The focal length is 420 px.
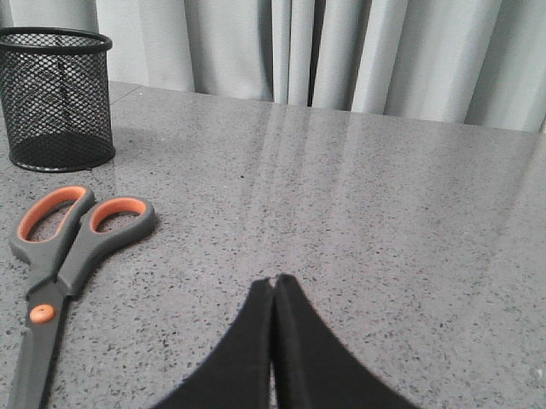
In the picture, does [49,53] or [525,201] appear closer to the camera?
[49,53]

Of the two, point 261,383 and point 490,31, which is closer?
point 261,383

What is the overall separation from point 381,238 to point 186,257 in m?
0.14

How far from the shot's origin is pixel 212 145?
422 millimetres

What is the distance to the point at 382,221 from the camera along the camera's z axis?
12.45 inches

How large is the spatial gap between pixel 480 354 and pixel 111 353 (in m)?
0.18

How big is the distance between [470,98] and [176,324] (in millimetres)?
540

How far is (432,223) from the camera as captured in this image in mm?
320

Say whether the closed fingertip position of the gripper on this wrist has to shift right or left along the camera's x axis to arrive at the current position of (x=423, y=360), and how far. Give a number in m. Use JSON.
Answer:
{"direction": "right", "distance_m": 0.070}

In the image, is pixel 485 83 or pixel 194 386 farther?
pixel 485 83

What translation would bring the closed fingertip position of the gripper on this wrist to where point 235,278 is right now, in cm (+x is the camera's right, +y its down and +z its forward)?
(-2.4, 1.6, 12.3)

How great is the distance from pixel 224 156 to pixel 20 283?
215mm

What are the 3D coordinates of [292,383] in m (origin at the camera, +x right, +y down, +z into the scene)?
(0.003, 0.030, 0.067)

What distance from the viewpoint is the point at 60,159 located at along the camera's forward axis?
1.092 ft

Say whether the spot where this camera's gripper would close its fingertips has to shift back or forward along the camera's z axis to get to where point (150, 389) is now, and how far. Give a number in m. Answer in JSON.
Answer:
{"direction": "forward", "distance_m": 0.056}

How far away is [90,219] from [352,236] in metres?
0.17

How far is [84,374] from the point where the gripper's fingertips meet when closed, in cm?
10.9

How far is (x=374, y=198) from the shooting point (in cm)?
34.9

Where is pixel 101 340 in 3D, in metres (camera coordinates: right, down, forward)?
(-0.080, 0.066, 0.193)

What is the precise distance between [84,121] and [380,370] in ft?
0.92

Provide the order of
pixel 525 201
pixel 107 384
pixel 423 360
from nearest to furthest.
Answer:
pixel 107 384 → pixel 423 360 → pixel 525 201

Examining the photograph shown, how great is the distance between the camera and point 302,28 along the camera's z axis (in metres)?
0.57

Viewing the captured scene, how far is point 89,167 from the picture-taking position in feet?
1.13

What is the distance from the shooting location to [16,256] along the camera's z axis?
0.24 metres

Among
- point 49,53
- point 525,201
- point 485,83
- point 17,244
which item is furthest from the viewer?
point 485,83

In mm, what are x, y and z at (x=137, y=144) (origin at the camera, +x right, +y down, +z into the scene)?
(-134, -50, 405)

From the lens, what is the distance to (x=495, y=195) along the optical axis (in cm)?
37.7
